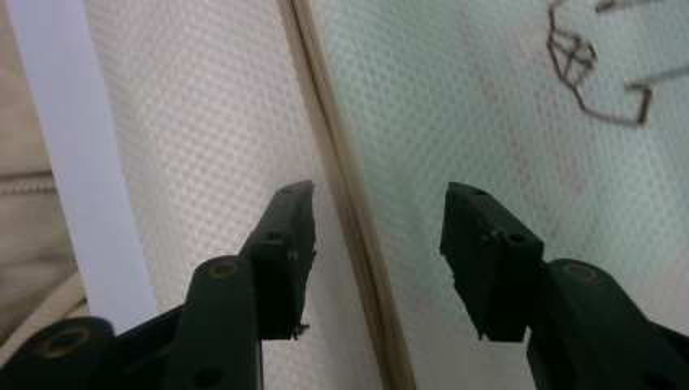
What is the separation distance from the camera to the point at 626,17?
5.70 inches

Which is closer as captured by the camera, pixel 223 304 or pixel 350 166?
pixel 223 304

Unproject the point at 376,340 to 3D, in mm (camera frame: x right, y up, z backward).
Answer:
(13, -58, -140)

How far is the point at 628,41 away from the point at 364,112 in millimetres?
113

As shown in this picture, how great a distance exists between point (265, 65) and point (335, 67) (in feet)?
0.094

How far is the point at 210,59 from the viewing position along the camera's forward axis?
143mm

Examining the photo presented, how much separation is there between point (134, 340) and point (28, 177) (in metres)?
0.205

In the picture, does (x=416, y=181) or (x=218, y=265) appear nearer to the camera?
(x=218, y=265)

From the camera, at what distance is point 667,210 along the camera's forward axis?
0.144m

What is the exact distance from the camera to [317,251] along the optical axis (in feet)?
0.469

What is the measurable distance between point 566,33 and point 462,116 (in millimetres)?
55

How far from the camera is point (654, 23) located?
0.477 ft

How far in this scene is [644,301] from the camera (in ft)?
0.467

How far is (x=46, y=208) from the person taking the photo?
0.207 m

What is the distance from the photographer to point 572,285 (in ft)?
0.207

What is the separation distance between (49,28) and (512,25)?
0.189 meters

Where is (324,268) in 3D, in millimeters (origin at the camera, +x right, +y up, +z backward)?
(-8, -30, -142)

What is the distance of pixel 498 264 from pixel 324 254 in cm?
8.1

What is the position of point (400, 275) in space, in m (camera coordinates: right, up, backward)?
(0.023, -0.032, -0.142)

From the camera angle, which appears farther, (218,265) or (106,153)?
(106,153)

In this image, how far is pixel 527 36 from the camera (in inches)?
5.68
